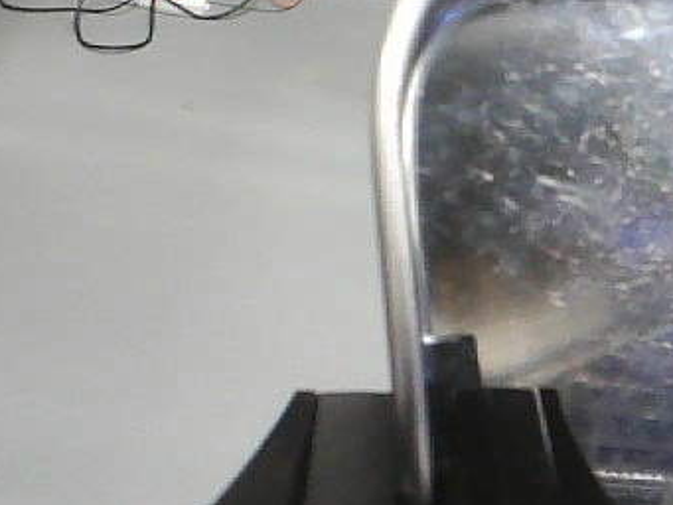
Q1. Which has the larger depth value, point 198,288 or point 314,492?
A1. point 198,288

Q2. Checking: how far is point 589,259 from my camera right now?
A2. 0.5 feet

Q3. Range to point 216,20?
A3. 7.5 feet

